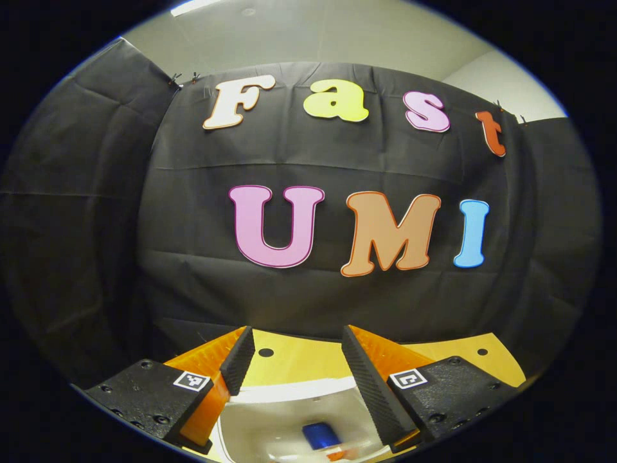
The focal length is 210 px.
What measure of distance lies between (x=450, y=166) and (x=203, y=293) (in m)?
1.04

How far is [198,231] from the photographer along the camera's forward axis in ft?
2.11

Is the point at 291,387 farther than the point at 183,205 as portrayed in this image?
No

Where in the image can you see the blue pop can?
(321,435)

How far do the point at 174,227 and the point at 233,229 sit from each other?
0.833ft

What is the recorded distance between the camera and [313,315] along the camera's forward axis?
2.164ft

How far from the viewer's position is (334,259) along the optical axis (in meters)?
0.62

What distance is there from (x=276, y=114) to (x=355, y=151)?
0.990 ft

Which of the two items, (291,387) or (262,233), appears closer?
(291,387)

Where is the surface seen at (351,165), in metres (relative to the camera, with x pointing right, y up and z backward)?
(0.131, 0.226, -0.576)

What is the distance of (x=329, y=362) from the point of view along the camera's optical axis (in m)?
0.52

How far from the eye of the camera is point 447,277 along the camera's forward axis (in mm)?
597

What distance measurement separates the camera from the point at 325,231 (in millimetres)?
608

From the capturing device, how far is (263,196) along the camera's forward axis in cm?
60.7

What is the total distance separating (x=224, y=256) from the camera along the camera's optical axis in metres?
0.65

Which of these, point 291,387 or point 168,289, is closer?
point 291,387

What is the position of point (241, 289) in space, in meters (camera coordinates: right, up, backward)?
(-0.236, -0.231, -0.663)

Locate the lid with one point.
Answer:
(284, 411)

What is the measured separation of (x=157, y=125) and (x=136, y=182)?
0.996ft
